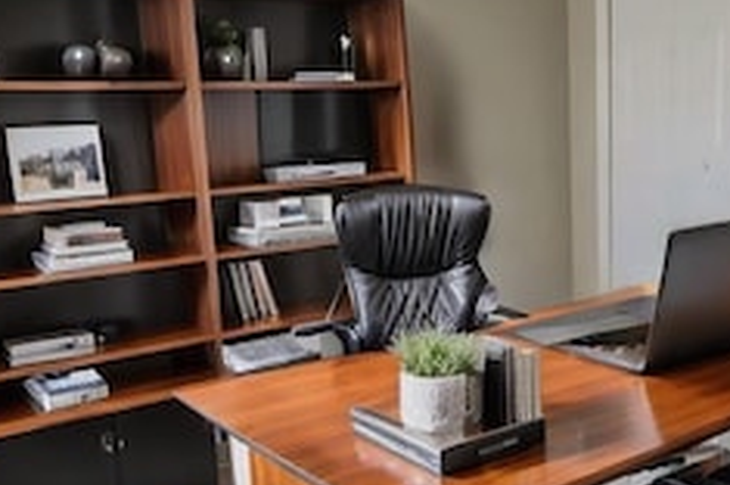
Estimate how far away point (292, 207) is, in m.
3.158
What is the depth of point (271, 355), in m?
2.928
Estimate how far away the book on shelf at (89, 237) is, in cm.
272.5
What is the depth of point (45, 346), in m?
2.678
